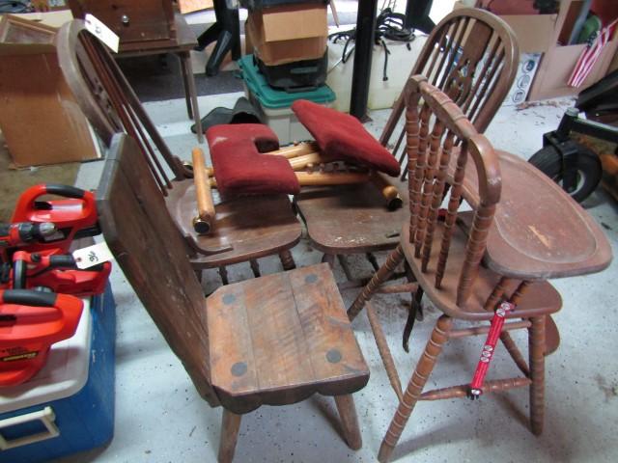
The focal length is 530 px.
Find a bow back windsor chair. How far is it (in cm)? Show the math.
Position in the image: (451, 69)
Endpoints: (329, 260), (497, 17)
Size in the image = √((497 − 329)² + (260 − 17)²) = 295 px
Actual size ≈ 90.5 cm
Depth = focal length × actual size ÷ size in the image = 530 × 90.5 ÷ 295 = 162.6 cm
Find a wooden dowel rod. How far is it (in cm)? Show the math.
Position in the image: (320, 177)
Endpoints: (210, 181), (368, 177)
Size in the image = √((368 − 210)² + (181 − 177)²) = 158 px
Actual size ≈ 51.0 cm
Depth = focal length × actual size ÷ size in the image = 530 × 51.0 ÷ 158 = 171.1 cm
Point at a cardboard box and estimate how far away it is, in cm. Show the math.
Position in the image: (288, 33)
Endpoints: (248, 37), (327, 29)
Size in the image = √((327 − 248)² + (37 − 29)²) = 79 px
Actual size ≈ 36.0 cm
Depth = focal length × actual size ÷ size in the image = 530 × 36.0 ÷ 79 = 241.5 cm
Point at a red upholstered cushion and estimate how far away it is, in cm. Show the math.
Position in the image: (344, 137)
Endpoints: (292, 104), (398, 172)
Size in the image = √((398 − 292)² + (172 − 104)²) = 126 px
Actual size ≈ 38.7 cm
Depth = focal length × actual size ÷ size in the image = 530 × 38.7 ÷ 126 = 162.8 cm
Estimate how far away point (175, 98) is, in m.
3.30
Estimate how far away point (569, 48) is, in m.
3.24
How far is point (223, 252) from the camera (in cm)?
149.6
